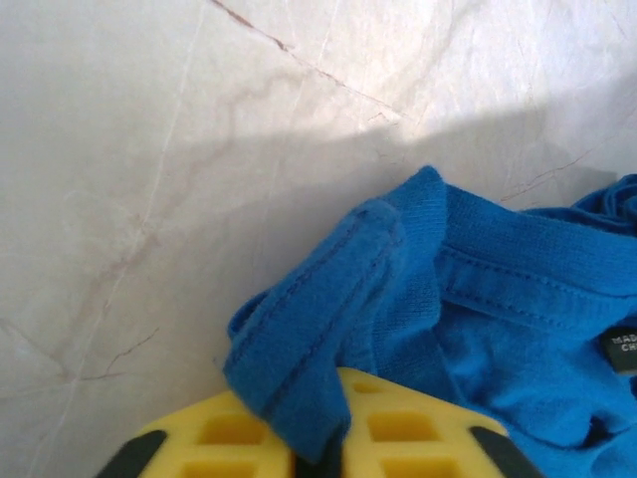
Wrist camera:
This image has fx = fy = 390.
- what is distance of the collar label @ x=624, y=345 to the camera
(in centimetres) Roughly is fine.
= 10
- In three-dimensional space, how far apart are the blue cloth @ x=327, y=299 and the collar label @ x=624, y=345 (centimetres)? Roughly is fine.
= 9
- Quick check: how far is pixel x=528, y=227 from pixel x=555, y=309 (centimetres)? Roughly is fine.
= 2
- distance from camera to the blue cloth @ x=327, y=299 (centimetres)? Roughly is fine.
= 6
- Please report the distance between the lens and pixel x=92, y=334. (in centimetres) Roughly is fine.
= 7
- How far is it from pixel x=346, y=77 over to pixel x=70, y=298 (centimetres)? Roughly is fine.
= 7
